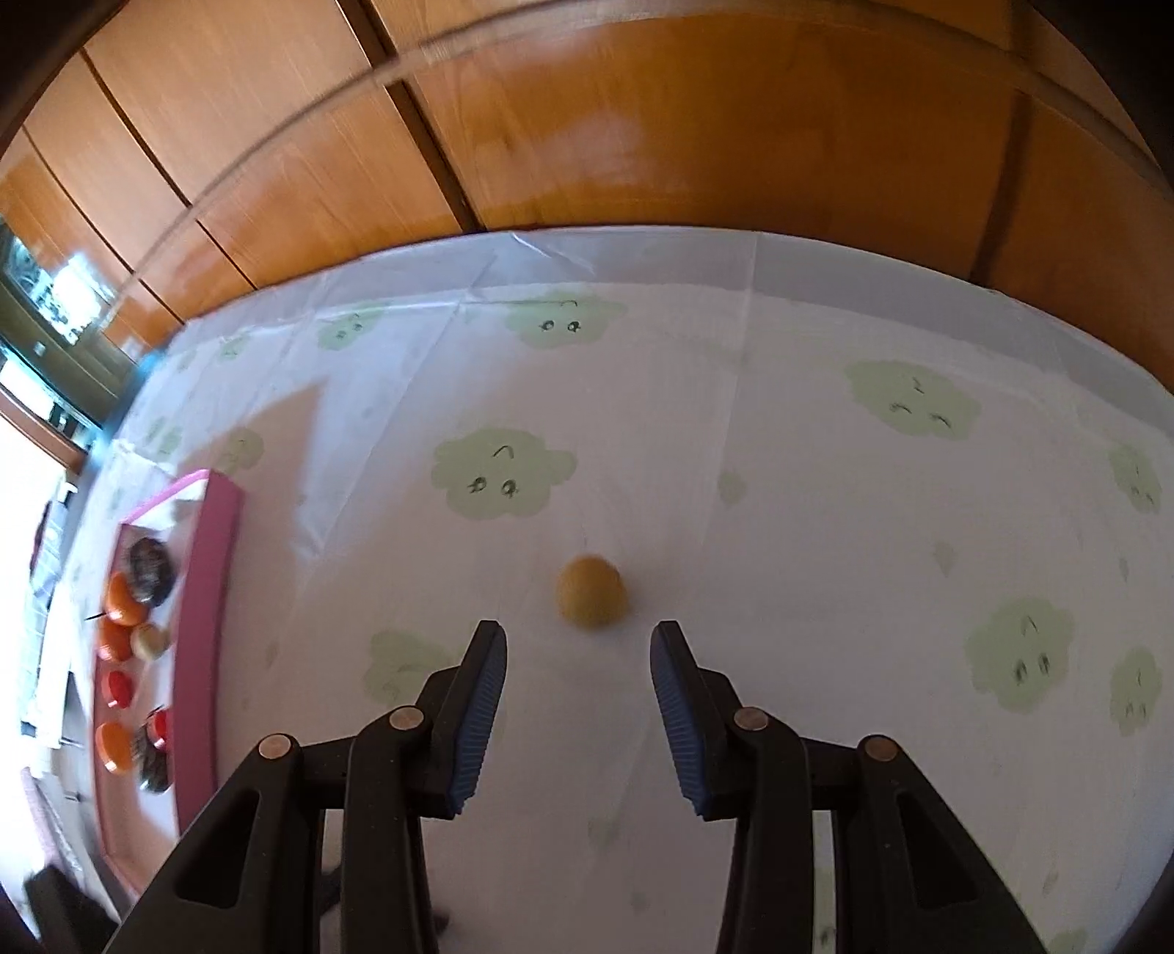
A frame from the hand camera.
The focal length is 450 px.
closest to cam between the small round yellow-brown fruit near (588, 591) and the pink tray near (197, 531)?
Of the small round yellow-brown fruit near (588, 591) and the pink tray near (197, 531), nearest the camera position is the small round yellow-brown fruit.
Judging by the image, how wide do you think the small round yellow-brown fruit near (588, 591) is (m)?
From the image, the width of the small round yellow-brown fruit near (588, 591) is estimated at 0.023 m.
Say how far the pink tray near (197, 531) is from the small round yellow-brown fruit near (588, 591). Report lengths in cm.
Measured in 3D, the distance from the pink tray near (197, 531) to the small round yellow-brown fruit near (588, 591) is 22.7 cm.
